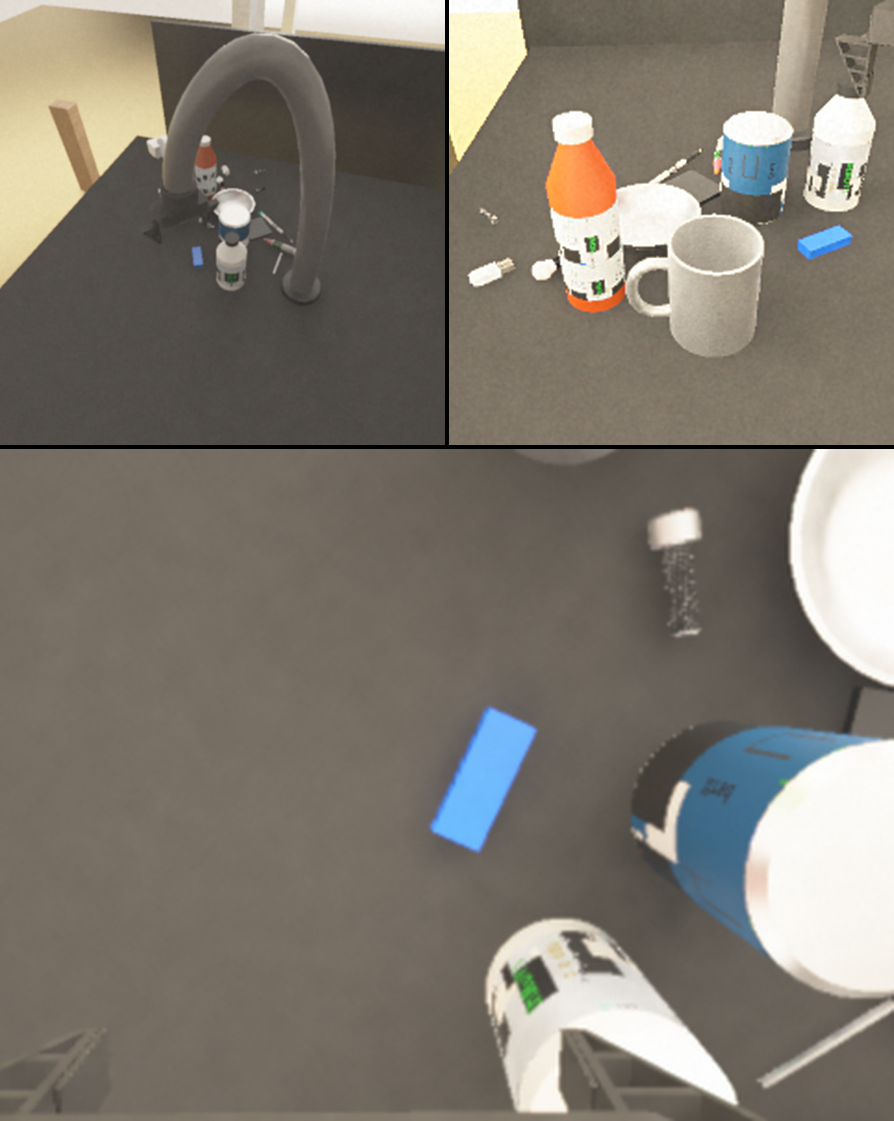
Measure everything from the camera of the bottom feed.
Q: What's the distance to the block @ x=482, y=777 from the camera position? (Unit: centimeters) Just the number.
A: 29.3
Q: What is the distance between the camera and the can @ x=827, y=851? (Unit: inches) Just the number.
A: 8.0
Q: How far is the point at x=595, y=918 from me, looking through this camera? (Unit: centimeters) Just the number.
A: 31.7
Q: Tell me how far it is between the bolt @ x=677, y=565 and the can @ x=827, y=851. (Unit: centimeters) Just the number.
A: 13.3
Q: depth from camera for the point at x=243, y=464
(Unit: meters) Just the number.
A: 0.280
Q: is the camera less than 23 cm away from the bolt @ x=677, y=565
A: no
